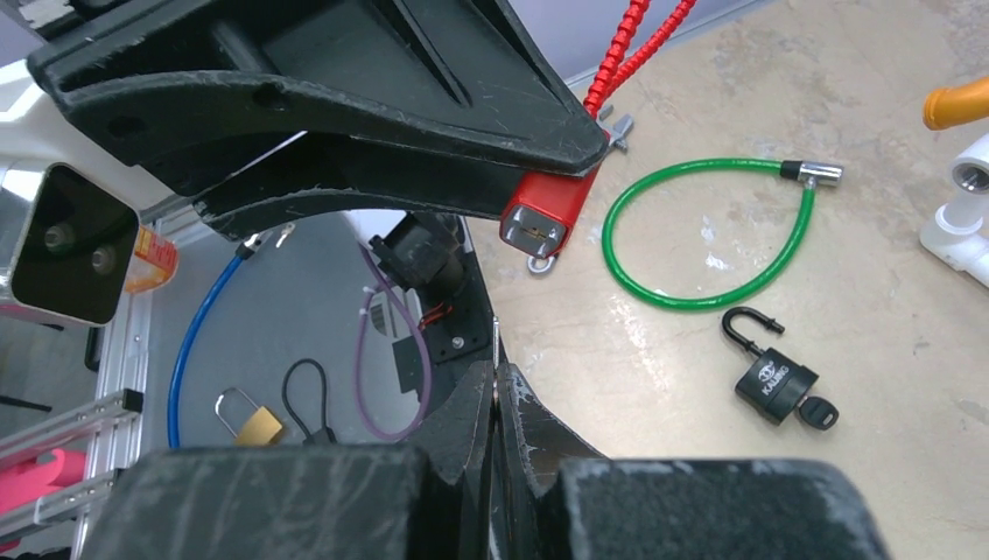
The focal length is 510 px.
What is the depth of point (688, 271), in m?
0.55
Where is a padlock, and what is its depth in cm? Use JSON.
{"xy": [262, 431], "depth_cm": 59.3}
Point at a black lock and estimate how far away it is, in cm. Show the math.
Location: (777, 379)
Endpoints: (740, 396), (791, 360)
Apparent size = √((791 − 740)² + (396 − 360)²) = 62 px
Actual size ≈ 5.5 cm
Depth = focal length × actual size ÷ apparent size = 510 × 5.5 ÷ 62 = 45.2 cm
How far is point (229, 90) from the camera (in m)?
0.11
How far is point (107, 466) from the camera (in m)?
0.66
